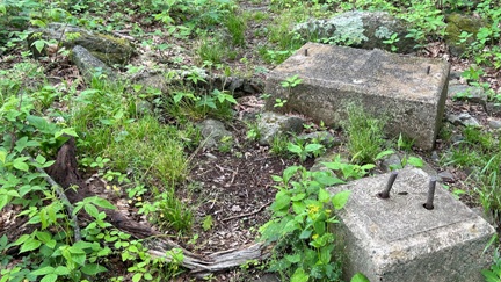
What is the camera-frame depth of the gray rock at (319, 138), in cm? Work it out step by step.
Edge pixels: (302, 133), (339, 143)
True span parallel to the image plane ≈ 31.4 cm
Span in the image = √((339 - 302)² + (143 - 133)²) = 38 px
Focal length ≈ 440 px
Distance from the camera = focal length × true span / span in the image = 440 × 31.4 / 38 = 363.6 cm
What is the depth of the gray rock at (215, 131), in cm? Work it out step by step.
Edge pixels: (199, 133), (232, 133)
True span parallel to the image plane ≈ 27.0 cm
Span in the image = 232 - 199 = 33 px
Distance from the camera = focal length × true span / span in the image = 440 × 27.0 / 33 = 360.0 cm
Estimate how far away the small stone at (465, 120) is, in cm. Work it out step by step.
Edge pixels: (445, 118), (478, 121)
True span parallel to the image plane ≈ 30.8 cm
Span in the image = √((478 - 445)² + (121 - 118)²) = 33 px
Distance from the camera = focal length × true span / span in the image = 440 × 30.8 / 33 = 410.7 cm
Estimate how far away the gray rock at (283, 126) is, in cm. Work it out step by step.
Edge pixels: (256, 126), (303, 126)
True span parallel to the image plane ≈ 39.8 cm
Span in the image = 303 - 256 = 47 px
Distance from the camera = focal length × true span / span in the image = 440 × 39.8 / 47 = 372.6 cm
